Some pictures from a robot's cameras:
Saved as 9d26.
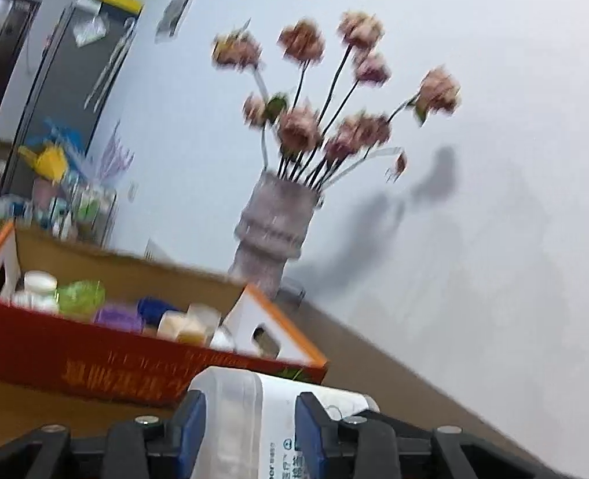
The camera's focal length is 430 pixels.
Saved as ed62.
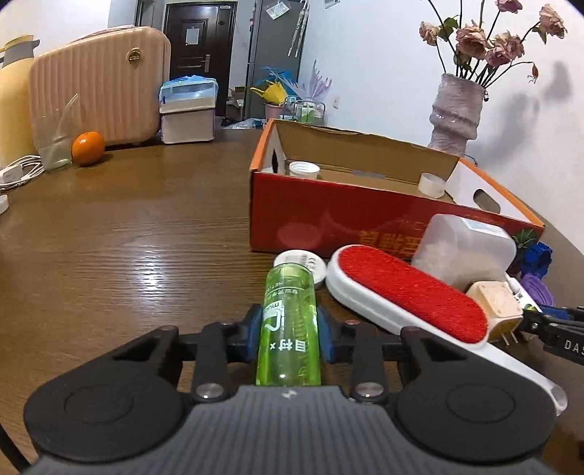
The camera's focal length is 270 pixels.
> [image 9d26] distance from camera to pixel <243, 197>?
132 cm
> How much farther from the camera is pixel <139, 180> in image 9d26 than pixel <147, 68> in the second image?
164 cm
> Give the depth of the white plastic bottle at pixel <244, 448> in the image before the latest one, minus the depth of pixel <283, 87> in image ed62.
-222 cm
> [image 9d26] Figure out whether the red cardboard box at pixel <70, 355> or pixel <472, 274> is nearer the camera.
The red cardboard box at pixel <70, 355>
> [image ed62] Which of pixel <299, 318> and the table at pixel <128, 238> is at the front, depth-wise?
Pixel <299, 318>
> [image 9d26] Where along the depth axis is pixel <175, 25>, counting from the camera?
216 cm
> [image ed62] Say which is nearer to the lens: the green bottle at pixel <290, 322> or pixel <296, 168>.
The green bottle at pixel <290, 322>
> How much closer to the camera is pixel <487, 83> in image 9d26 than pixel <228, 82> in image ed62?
317 cm
